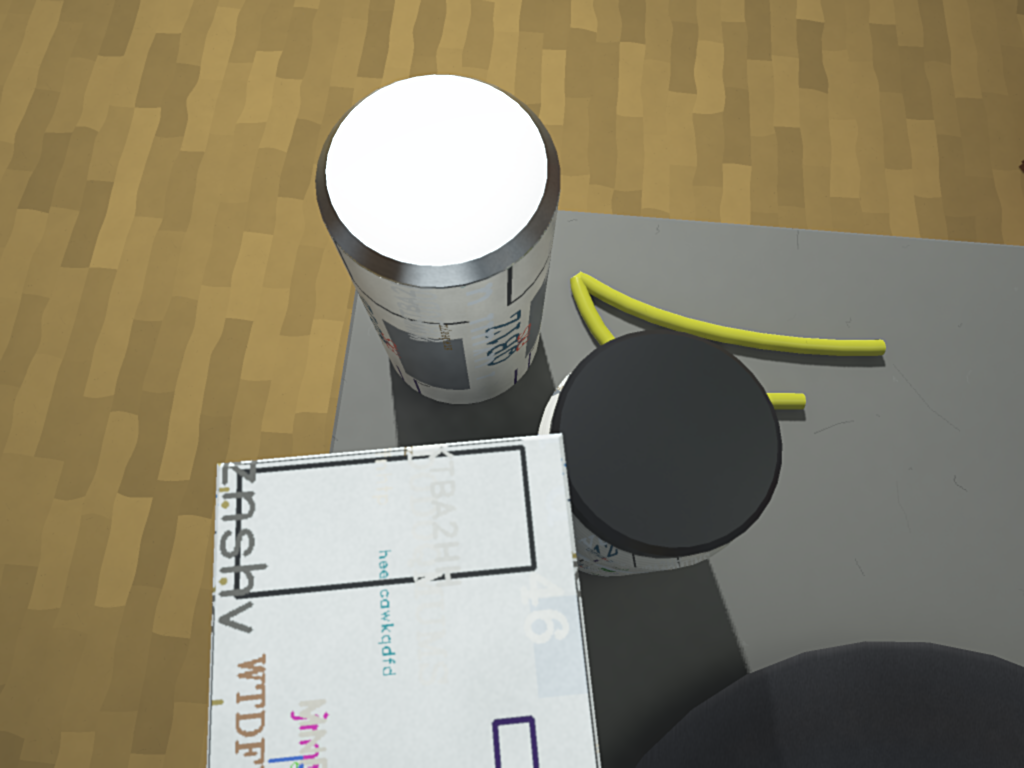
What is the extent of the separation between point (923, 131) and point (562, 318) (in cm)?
131.7

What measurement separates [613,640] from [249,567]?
183 mm

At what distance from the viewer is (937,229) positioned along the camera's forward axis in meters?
1.22

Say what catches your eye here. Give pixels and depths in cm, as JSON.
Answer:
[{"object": "can", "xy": [445, 228], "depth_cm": 17.3}]

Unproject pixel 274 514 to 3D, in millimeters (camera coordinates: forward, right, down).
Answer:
(113, -40, 22)

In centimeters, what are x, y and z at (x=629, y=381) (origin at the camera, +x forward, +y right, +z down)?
(17.3, 3.0, -0.1)

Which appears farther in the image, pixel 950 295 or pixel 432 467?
pixel 950 295

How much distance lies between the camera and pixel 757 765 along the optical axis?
23.7cm

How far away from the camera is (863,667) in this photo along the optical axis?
0.24 meters

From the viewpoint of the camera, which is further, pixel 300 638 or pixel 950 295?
pixel 950 295

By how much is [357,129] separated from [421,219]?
33 millimetres

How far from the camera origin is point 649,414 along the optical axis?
171 mm

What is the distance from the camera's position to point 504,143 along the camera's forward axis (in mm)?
181

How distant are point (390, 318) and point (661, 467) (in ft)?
0.30

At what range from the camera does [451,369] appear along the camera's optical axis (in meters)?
0.24

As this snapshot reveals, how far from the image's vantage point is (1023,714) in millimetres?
240

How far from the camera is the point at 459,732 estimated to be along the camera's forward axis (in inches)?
4.09

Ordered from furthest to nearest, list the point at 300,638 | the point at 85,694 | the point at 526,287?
the point at 85,694, the point at 526,287, the point at 300,638
